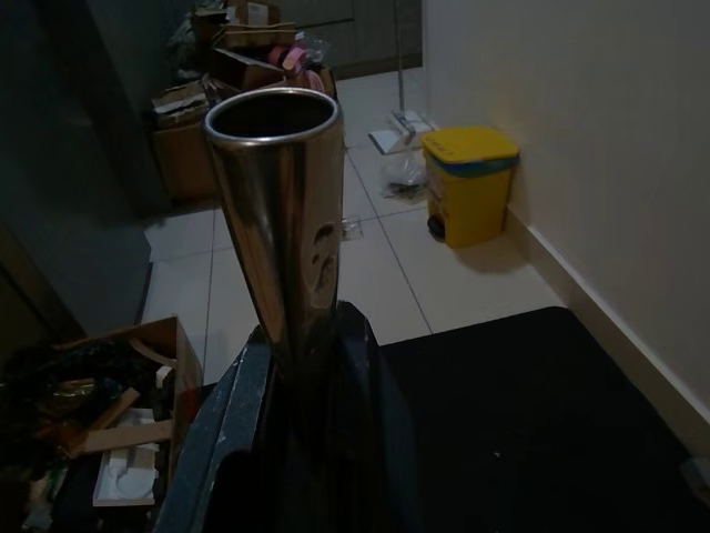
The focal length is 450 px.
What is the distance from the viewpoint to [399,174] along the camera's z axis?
1.495 meters

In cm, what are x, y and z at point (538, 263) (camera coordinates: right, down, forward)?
(47.0, 1.2, 115.8)

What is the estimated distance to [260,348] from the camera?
0.079m

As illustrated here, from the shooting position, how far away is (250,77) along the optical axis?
60.52 inches

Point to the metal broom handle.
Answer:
(283,211)

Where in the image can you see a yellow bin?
(473, 179)

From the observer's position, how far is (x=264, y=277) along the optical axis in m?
0.064

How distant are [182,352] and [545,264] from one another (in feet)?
2.876

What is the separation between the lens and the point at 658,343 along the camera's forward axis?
2.689 feet

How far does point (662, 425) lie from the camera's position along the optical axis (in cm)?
80.7

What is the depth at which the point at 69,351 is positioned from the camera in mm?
845

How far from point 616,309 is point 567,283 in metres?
0.146

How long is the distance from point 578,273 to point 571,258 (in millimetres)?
39

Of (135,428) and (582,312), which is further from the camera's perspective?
(582,312)

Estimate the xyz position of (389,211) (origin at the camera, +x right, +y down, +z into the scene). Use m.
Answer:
(0.107, -0.156, 1.468)

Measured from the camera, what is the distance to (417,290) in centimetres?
116.9

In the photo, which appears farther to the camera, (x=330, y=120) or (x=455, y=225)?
(x=455, y=225)

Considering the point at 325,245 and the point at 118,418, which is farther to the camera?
the point at 118,418

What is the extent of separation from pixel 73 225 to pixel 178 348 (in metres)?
0.362
